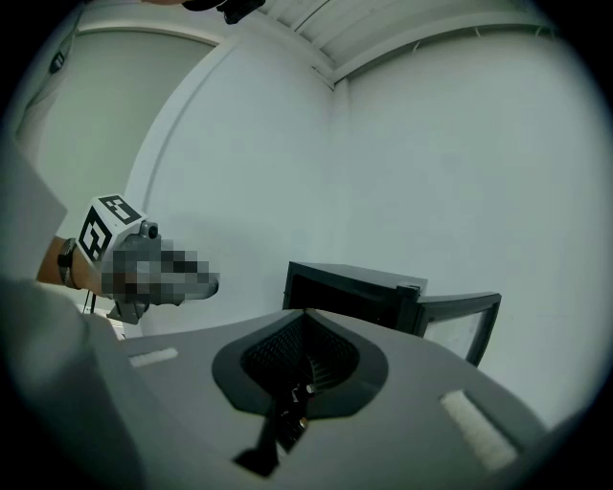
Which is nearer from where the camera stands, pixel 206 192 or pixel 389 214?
pixel 206 192

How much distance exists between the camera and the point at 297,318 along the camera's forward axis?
9.3cm

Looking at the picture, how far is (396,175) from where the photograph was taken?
62.9 centimetres

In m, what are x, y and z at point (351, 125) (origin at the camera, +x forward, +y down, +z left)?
(0.857, -0.847, -0.323)

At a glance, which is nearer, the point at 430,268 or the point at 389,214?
the point at 430,268

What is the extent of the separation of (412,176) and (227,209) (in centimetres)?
87.3

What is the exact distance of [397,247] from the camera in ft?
1.951

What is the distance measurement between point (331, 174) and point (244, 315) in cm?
100.1

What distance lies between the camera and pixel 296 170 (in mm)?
808

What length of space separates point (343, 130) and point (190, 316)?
1451mm

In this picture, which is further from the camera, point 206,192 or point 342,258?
point 342,258

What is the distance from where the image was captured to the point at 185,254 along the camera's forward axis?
488mm

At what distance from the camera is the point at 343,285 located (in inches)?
12.89

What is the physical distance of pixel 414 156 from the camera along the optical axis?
0.560 meters

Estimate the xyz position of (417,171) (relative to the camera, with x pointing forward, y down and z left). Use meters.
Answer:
(0.550, -0.336, -0.520)

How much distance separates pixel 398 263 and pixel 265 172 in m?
0.779

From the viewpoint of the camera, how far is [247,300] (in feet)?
2.181

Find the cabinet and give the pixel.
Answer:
(349, 291)
